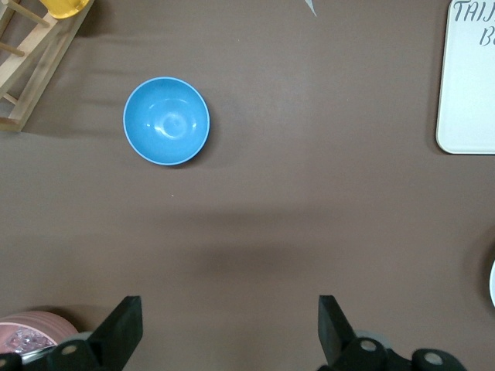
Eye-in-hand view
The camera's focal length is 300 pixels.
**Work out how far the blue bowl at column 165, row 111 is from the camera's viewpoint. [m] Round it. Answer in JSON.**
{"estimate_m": 0.50}

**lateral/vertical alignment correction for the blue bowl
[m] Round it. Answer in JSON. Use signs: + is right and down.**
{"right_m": -0.13, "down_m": -0.16}

